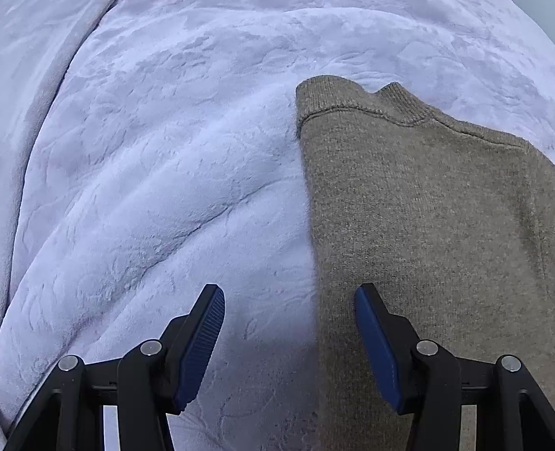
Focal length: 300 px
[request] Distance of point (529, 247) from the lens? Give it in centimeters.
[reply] About 12.8 centimeters.
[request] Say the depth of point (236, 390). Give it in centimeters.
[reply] 13.9 centimeters, roughly.
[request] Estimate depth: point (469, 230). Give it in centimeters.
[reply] It's about 13.3 centimeters away.
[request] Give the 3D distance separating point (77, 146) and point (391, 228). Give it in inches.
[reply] Somewhere around 8.4 inches.
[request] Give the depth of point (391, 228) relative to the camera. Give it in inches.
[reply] Point (391, 228) sits about 5.1 inches away.
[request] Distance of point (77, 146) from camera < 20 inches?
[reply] yep
